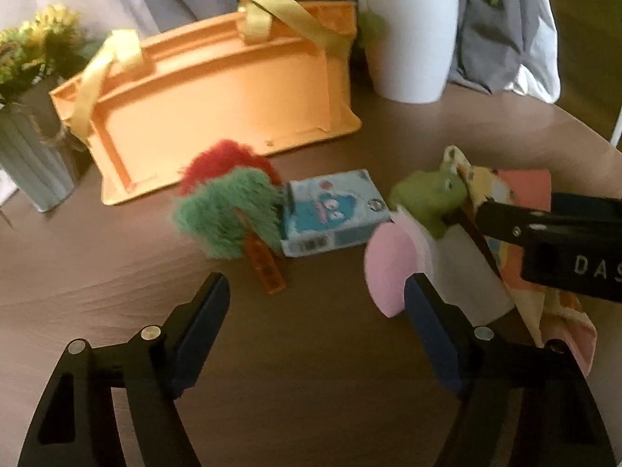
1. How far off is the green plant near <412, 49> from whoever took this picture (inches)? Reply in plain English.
In camera coordinates, the green plant near <412, 49> has a depth of 12.0 in.
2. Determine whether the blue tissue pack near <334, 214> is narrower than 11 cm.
yes
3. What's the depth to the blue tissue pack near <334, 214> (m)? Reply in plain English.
Measured from the camera, the blue tissue pack near <334, 214> is 0.181 m away.
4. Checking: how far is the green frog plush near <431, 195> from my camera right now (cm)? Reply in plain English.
The green frog plush near <431, 195> has a depth from the camera of 17.2 cm.
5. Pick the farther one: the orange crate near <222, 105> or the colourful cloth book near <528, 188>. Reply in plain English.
As for the orange crate near <222, 105> and the colourful cloth book near <528, 188>, the farther away is the orange crate.
